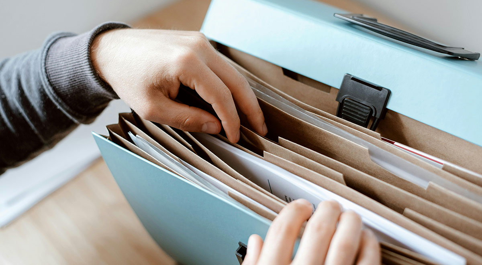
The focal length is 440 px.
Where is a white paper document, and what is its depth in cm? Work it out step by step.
Pixel: (192, 172)
Opposite edges: (128, 134), (274, 214)
Span in the image = sqrt((274 - 128)^2 + (214 - 134)^2) = 166 px
True span ≈ 13.2 cm
Depth = focal length * true span / span in the image = 440 * 13.2 / 166 = 35.0 cm
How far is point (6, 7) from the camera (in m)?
0.53
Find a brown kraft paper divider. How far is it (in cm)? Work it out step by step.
Pixel: (215, 171)
Opposite edges: (123, 119), (281, 206)
Span in the image = sqrt((281 - 123)^2 + (206 - 119)^2) = 180 px
True span ≈ 13.8 cm
Depth = focal length * true span / span in the image = 440 * 13.8 / 180 = 33.7 cm
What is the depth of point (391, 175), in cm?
33.3
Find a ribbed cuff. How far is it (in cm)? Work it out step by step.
Pixel: (77, 74)
Opposite edges: (70, 33), (84, 122)
Span in the image = sqrt((84 - 70)^2 + (122 - 33)^2) = 90 px
True span ≈ 9.5 cm
Depth = focal length * true span / span in the image = 440 * 9.5 / 90 = 46.4 cm
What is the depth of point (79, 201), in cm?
54.9
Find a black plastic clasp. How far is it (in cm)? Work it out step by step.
Pixel: (361, 101)
Opposite edges: (340, 87), (384, 116)
Span in the image = sqrt((384 - 340)^2 + (116 - 87)^2) = 53 px
True span ≈ 4.8 cm
Depth = focal length * true span / span in the image = 440 * 4.8 / 53 = 39.8 cm
